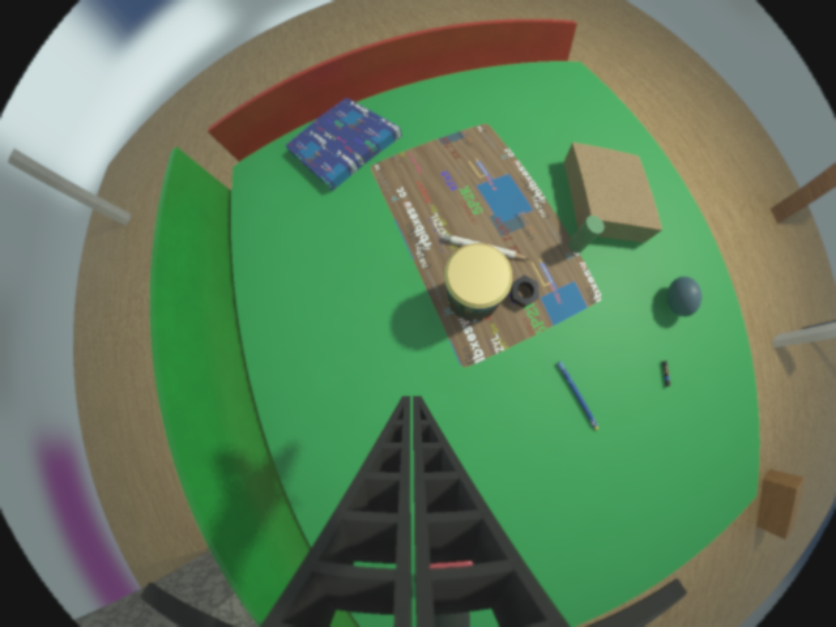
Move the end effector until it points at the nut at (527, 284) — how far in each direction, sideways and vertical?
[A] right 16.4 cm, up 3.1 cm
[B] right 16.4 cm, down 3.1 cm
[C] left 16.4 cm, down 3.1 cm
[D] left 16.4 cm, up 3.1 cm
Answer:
A
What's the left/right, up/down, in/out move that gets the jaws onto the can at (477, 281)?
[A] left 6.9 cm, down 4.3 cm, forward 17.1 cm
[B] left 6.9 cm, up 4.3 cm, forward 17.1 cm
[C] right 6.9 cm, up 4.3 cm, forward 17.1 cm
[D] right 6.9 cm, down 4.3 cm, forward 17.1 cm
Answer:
C
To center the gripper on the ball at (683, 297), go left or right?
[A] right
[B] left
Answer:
A
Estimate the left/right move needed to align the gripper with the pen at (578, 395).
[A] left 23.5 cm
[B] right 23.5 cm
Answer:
B
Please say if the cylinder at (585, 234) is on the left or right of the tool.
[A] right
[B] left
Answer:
A
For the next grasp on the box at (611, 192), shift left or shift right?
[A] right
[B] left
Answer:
A
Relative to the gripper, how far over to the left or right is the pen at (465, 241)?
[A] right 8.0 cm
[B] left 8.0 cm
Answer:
A
